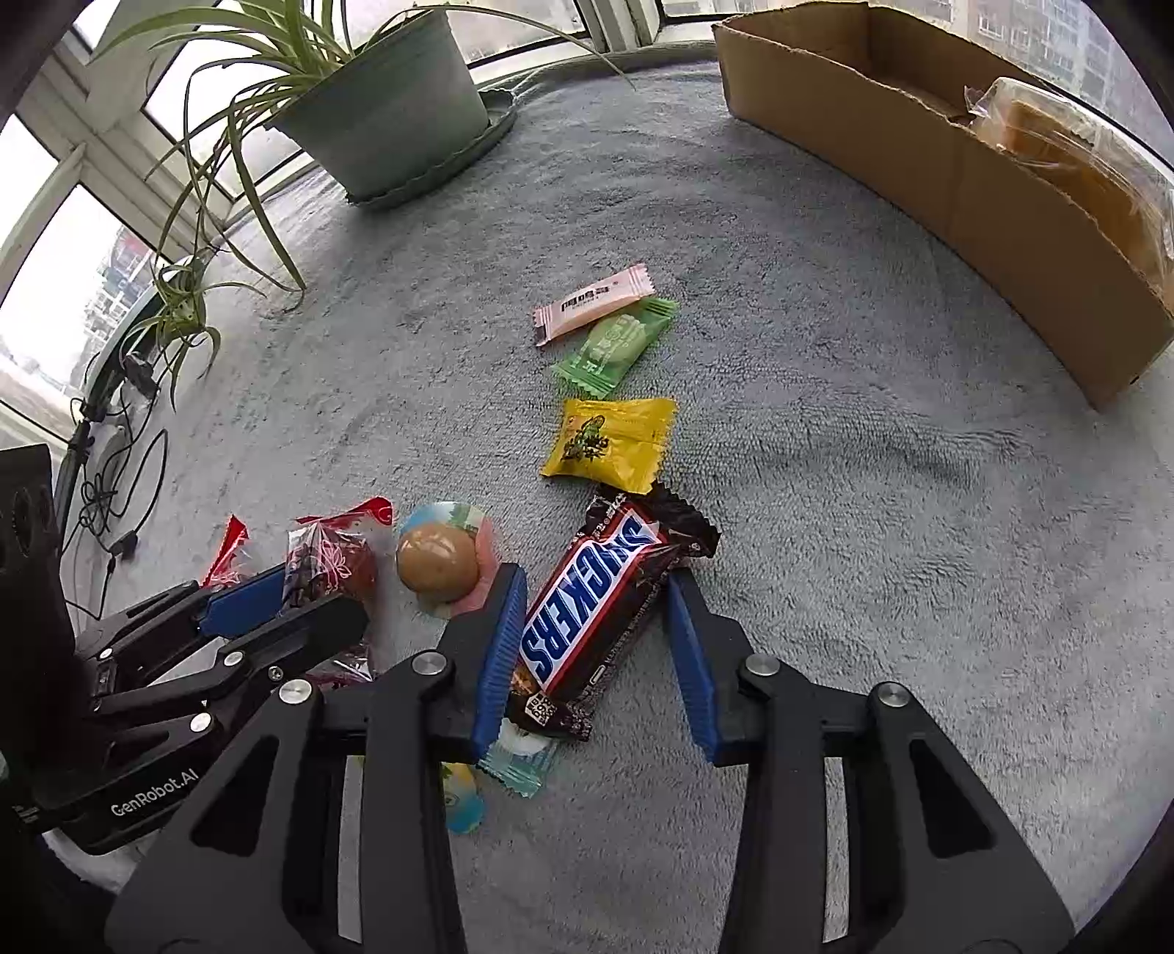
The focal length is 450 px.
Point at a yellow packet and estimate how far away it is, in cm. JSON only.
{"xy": [610, 441], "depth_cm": 12.9}
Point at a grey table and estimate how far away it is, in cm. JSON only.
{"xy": [844, 514], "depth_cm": 11.5}
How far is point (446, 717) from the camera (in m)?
0.07
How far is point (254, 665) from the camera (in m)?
0.09
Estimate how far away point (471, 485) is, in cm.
15.7
